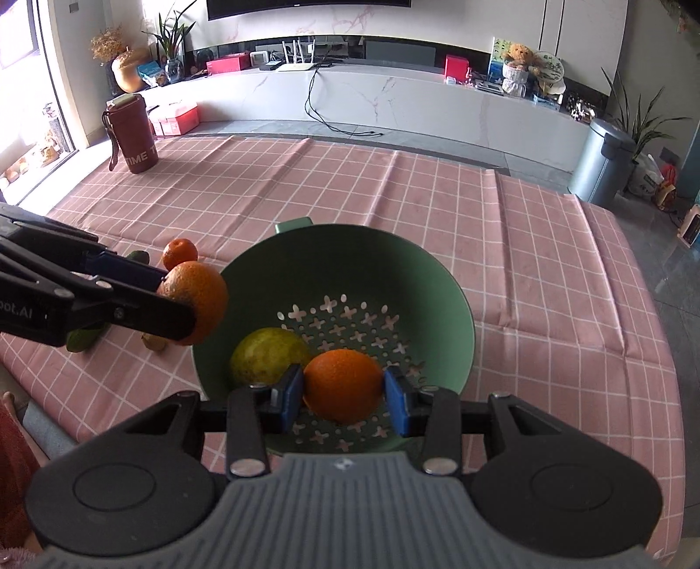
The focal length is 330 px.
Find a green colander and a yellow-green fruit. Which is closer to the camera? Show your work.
Green colander: pixel (438, 272), depth ≈ 25.3 cm
Yellow-green fruit: pixel (267, 355), depth ≈ 22.2 cm
Comparison: 22.2 < 25.3
Closer to the camera: yellow-green fruit
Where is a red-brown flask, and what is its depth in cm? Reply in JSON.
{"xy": [134, 134], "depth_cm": 49.0}
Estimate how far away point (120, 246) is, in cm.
39.9
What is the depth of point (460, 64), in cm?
131.8
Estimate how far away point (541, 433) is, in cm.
6.7
